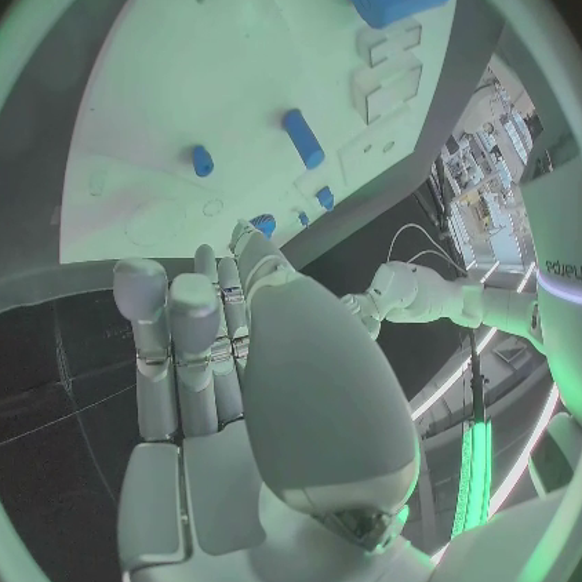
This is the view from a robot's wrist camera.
**Question:** What's the camera-distance offset of point (353,138) beyond point (189,191)?
(A) 7.1cm (B) 4.7cm (C) 3.1cm (D) 10.9cm
**Answer:** (B) 4.7cm

**Question:** I'm trying to figure out if point (426,259) or point (254,99) is closer to the camera. Which?
(A) point (426,259) (B) point (254,99)
**Answer:** (B) point (254,99)

**Question:** am i right that point (276,138) is further from camera than point (203,229)
(A) No (B) Yes
**Answer:** (A) No

**Question:** Checking: how far is point (426,259) from point (203,229)?
(A) 37.1cm (B) 56.2cm (C) 85.1cm
**Answer:** (C) 85.1cm

**Question:** So how far away from us is point (271,218) in this picture?
(A) 41.3cm (B) 12.2cm (C) 27.5cm (D) 18.3cm
**Answer:** (C) 27.5cm

